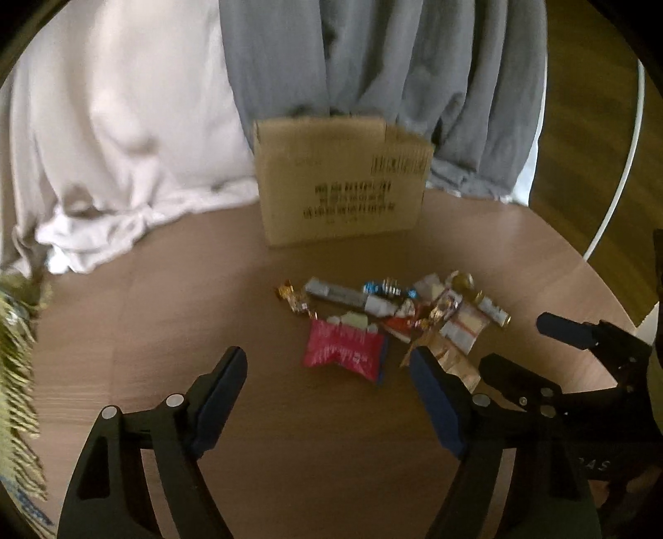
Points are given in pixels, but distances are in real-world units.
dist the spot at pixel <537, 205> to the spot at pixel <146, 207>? Roughly 93.8 cm in a straight line.
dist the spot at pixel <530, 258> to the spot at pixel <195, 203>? Roughly 64.9 cm in a straight line.
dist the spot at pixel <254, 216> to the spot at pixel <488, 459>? Roughly 43.4 cm in a straight line.
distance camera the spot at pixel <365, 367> Around 21.1 cm.
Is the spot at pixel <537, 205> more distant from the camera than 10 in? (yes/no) Yes
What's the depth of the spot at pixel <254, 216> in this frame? Approximately 41.3 cm.
